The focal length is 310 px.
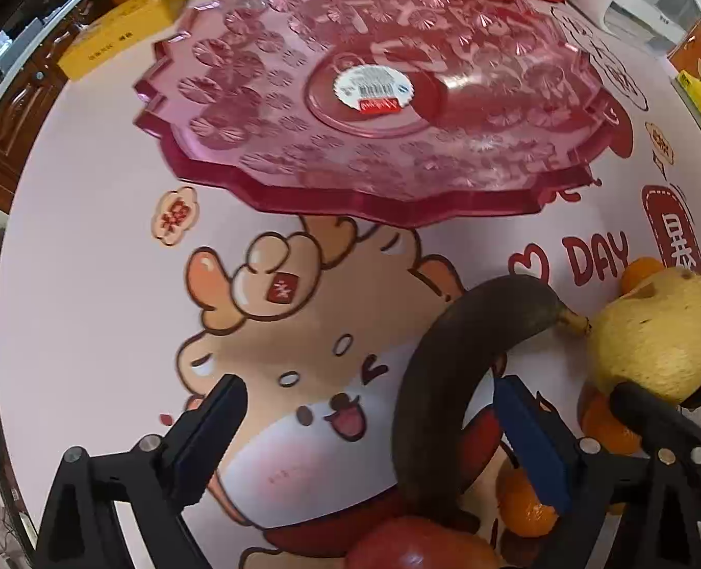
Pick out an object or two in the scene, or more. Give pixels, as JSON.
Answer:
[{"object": "tabletop", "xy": [88, 272]}]

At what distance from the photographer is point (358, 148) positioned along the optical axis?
164 mm

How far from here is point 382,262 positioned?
6.35 inches

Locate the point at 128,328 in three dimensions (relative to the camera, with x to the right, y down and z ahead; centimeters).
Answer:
(-13.6, 2.6, 15.6)

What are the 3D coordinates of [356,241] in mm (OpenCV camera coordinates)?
(3, -23, 164)

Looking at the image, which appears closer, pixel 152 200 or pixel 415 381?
pixel 415 381

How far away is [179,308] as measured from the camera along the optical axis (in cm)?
15.8

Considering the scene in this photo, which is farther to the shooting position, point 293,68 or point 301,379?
point 293,68

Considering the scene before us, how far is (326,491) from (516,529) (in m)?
0.100

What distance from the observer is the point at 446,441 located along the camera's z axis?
12.1cm

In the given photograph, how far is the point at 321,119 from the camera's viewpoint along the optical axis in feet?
0.591

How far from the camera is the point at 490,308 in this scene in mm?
130

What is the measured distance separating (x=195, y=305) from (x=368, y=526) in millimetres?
152

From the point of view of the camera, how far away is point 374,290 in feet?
0.518

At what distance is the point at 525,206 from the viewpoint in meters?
0.092

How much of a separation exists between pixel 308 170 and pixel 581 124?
0.137 m

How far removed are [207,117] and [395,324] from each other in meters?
0.144

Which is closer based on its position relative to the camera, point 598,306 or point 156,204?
point 598,306
